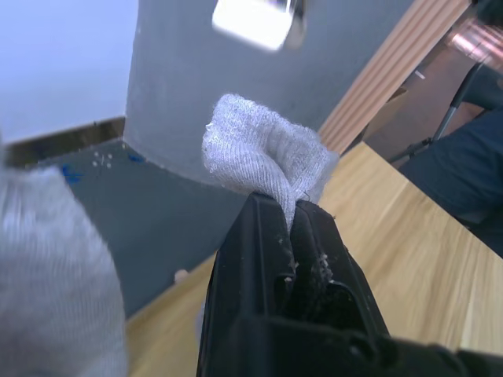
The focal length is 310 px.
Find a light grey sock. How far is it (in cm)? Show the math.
Pixel: (257, 152)
Opposite edges: (211, 121), (322, 193)
Apparent size = sqrt((322 - 211)**2 + (193 - 121)**2) = 132 px
Real size ~ 4.4 cm
Depth = focal length * real size / apparent size = 310 * 4.4 / 132 = 10.3 cm
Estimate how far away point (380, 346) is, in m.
0.051
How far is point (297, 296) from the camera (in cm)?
6.9
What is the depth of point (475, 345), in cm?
26.6
